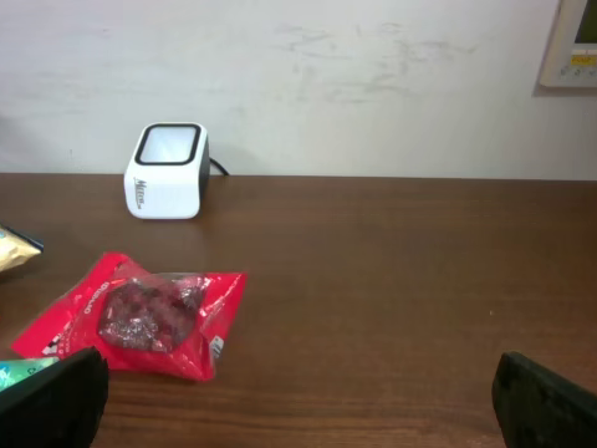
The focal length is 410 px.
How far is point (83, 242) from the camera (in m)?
0.457
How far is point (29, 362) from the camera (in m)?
0.271
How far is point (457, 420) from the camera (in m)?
0.267
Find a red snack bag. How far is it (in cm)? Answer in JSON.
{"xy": [154, 319], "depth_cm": 28.9}
